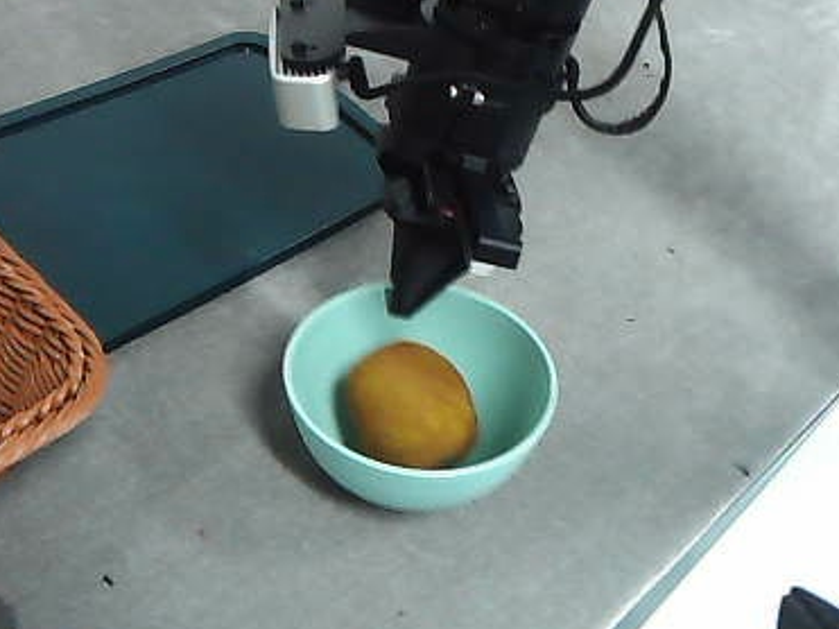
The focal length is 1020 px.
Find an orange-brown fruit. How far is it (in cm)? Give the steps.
Position in the image: (410, 403)
Edges: (348, 419), (470, 395)
Span in pixels = sqrt((470 - 348)^2 + (419 - 395)^2) = 124 px
Actual span: about 5.7 cm
Distance = focal length * actual span / span in pixels = 1020 * 5.7 / 124 = 46.9 cm
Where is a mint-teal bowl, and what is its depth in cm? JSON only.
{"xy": [308, 394], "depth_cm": 46.2}
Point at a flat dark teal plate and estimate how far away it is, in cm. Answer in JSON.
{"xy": [150, 182], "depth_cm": 56.3}
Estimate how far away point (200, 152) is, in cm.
58.7
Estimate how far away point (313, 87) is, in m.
0.408
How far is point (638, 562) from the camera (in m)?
0.483
